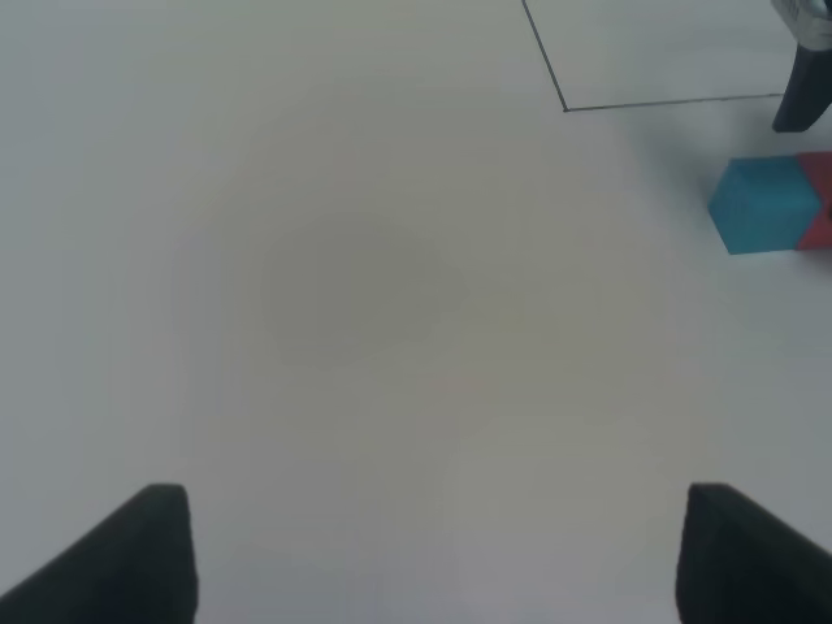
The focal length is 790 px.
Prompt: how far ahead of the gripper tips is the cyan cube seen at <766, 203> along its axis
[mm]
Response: 322

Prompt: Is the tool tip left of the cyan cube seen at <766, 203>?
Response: yes

